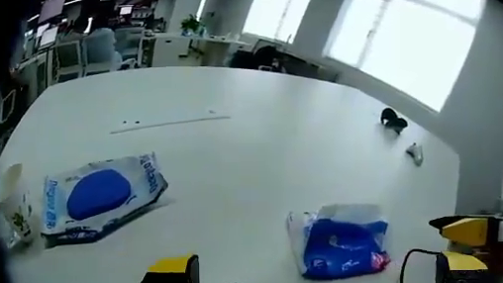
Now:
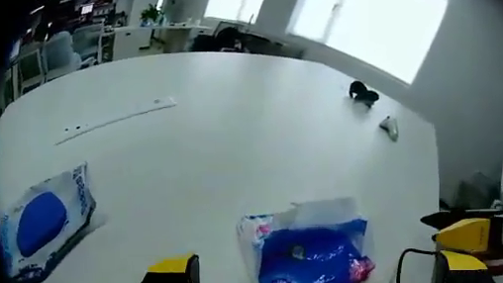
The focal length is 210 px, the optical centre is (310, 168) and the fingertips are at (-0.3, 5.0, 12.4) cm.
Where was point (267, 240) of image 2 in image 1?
[314, 225]
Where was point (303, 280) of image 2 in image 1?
[335, 262]
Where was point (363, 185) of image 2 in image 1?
[387, 199]
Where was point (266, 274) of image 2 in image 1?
[309, 253]
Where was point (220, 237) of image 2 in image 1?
[272, 224]
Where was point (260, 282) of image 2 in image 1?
[304, 258]
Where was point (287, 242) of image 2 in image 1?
[327, 231]
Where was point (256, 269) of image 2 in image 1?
[303, 247]
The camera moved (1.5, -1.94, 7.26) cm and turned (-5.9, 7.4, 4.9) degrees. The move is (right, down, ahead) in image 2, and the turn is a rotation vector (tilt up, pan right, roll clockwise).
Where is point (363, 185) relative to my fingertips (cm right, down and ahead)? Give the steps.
Same point in image 1: (387, 199)
Lens distortion: too large to triangulate
Estimated depth ≈ 37.4 cm
Right of the camera ≈ 9.7 cm
Down from the camera ≈ 3.0 cm
Offset = (right, down, depth) - fingertips = (9.7, 3.0, 37.4) - (-0.3, 5.0, 12.4) = (10.0, -2.0, 25.0) cm
Would the fingertips close on that exact spot? no
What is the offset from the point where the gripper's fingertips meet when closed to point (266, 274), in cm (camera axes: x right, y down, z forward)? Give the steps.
Same point in image 1: (309, 253)
Lens distortion: too large to triangulate
Estimated depth ≈ 17.2 cm
Right of the camera ≈ -4.0 cm
Down from the camera ≈ 9.7 cm
Offset = (right, down, depth) - fingertips = (-4.0, 9.7, 17.2) - (-0.3, 5.0, 12.4) = (-3.7, 4.7, 4.8) cm
Would the fingertips close on that exact spot? no
